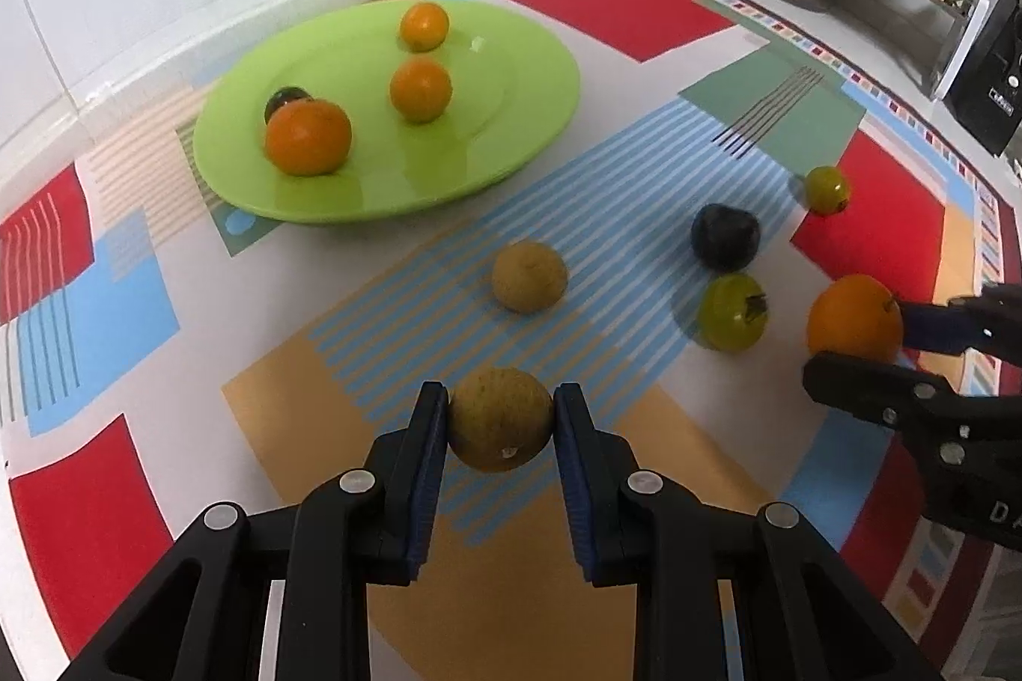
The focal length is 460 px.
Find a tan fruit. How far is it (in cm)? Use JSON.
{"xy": [501, 429], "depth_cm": 10.1}
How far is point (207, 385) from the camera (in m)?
0.149
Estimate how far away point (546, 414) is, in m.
0.108
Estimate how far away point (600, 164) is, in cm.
21.9
